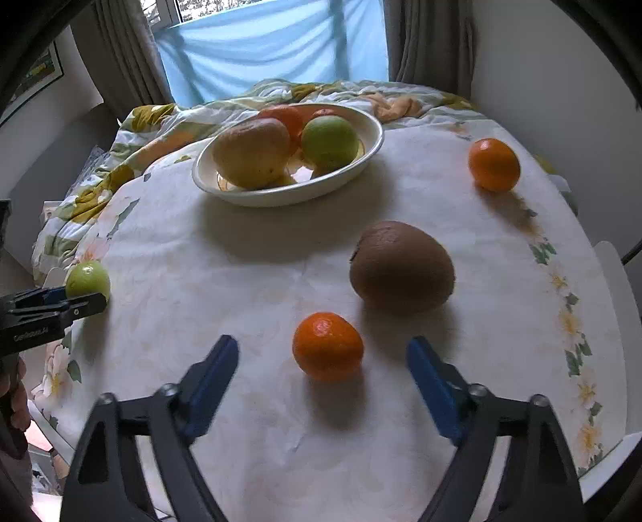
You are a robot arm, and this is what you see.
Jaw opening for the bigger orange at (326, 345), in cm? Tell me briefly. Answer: I'd put it at 3.6 cm.
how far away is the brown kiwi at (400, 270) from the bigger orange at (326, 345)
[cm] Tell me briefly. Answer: Somewhere around 5.4 cm.
